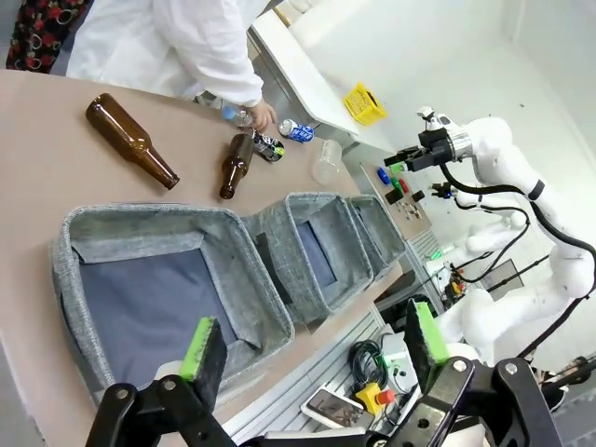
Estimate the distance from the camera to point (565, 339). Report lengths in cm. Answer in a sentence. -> I'd say 265.7 cm.
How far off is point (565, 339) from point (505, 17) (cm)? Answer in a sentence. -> I'd say 329.9 cm.
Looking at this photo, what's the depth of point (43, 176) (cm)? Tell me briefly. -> 35.0 cm.
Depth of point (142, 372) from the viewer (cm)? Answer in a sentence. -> The depth is 34.7 cm.
